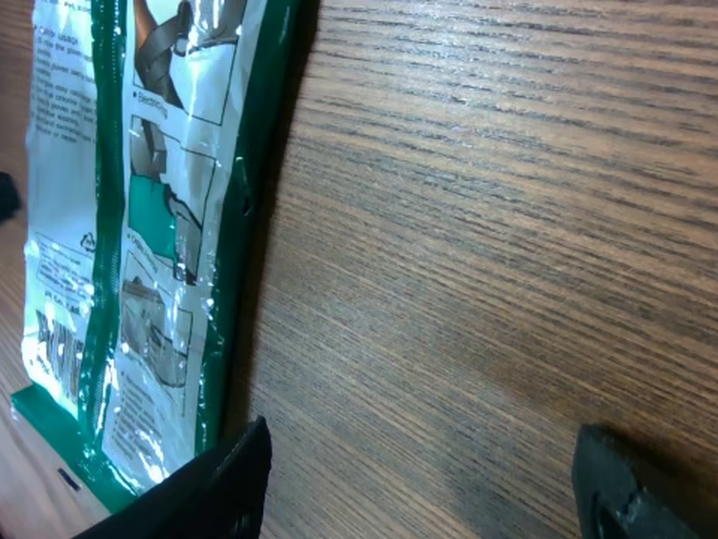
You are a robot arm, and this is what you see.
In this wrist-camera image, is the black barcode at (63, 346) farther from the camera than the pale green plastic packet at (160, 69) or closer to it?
Farther.

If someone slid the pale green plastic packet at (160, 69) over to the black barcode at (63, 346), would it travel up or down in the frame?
Down.

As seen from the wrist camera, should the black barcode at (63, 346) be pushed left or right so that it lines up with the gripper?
Right.

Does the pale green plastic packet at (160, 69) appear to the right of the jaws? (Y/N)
N.

